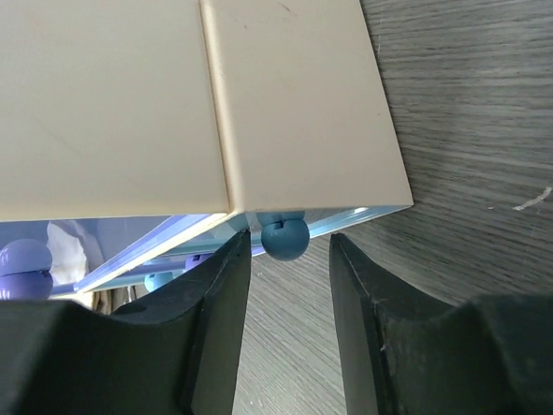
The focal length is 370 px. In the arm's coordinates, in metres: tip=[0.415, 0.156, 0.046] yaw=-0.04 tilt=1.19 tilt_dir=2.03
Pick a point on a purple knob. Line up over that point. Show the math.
Purple knob: pixel (25, 255)
Going straight down, the gripper lands at: (288, 238)
Offset right in the picture: about -0.068 m
Offset up in the picture: about -0.007 m
Picture right, in the arm's axes = (cos(yaw), sin(yaw)) = (cos(-0.04), sin(-0.04)) = (0.999, -0.040)
Picture up, in the arm's axes = (-sin(yaw), cos(yaw)) = (0.040, 0.999)
Move = offset right * picture right + offset up * picture up = -0.068 * (0.999, -0.040) + (-0.007) * (0.040, 0.999) = (-0.068, -0.004) m
New position = tip + move = (0.415, 0.156) + (-0.068, -0.004) = (0.347, 0.152) m
Length of the move = sqrt((-0.068)^2 + (-0.004)^2) = 0.068 m
Lined up before moving (within 0.02 m)? 0.068 >= 0.02, so no
